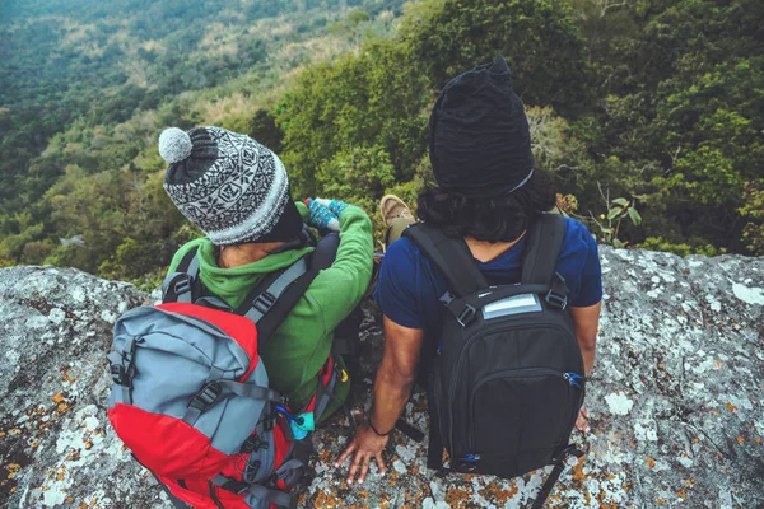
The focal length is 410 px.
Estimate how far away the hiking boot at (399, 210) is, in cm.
254.3
